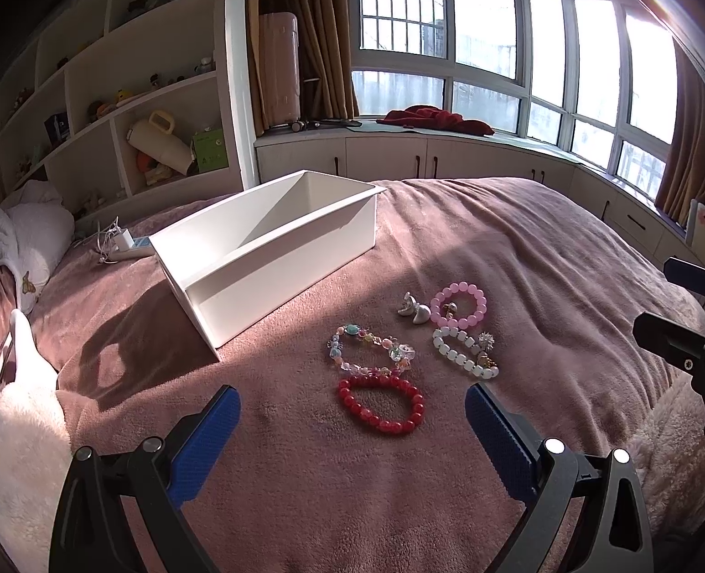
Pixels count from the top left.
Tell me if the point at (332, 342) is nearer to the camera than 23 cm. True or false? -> False.
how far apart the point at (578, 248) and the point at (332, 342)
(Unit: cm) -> Approximately 49.0 cm.
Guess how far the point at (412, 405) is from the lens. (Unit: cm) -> Approximately 22.3 cm.
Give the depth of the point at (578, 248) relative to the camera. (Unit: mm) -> Approximately 405 mm.
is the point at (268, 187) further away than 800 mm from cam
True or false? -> False.
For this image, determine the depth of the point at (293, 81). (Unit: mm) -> Approximately 982 mm.
